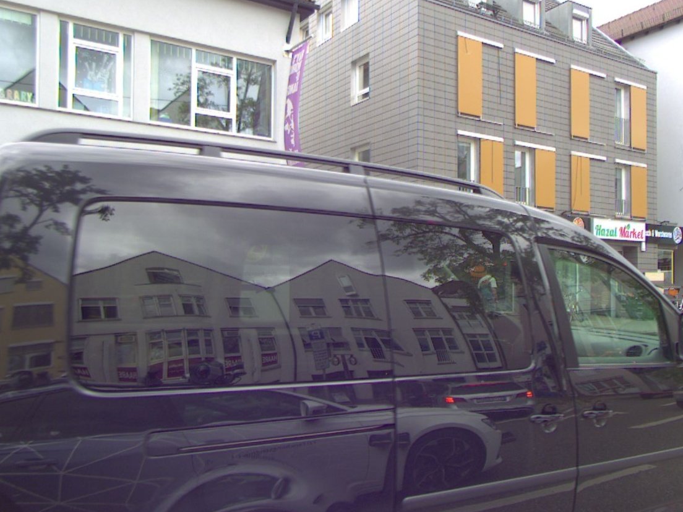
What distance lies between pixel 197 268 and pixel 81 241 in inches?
12.8

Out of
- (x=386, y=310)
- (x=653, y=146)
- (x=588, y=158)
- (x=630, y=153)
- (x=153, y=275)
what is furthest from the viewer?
(x=653, y=146)

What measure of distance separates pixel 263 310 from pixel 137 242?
124cm

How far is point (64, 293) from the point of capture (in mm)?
1562

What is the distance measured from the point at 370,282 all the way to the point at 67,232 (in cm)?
126

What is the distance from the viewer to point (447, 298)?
91.8 inches

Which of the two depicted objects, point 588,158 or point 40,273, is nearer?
point 40,273

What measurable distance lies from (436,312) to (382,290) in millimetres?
326

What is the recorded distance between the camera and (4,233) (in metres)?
1.50

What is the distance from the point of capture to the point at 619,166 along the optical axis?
902 inches

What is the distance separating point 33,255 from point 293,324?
58.0 inches

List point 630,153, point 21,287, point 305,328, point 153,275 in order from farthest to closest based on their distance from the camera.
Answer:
point 630,153 > point 305,328 > point 153,275 > point 21,287

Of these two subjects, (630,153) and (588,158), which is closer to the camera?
(588,158)

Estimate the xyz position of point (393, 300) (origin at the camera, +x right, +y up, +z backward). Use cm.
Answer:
(21, -18, -246)

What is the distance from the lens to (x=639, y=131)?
23147 mm

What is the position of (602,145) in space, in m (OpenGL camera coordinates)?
(9.19, 3.73, -22.06)

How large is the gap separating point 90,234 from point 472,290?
4.53ft

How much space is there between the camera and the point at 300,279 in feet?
9.75

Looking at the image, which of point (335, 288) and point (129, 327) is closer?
point (335, 288)

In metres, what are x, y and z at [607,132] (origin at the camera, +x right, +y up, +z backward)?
(9.37, 4.18, -22.16)

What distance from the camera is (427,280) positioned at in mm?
2190

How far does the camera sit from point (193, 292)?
1.74 metres

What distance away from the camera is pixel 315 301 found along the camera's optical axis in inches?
106
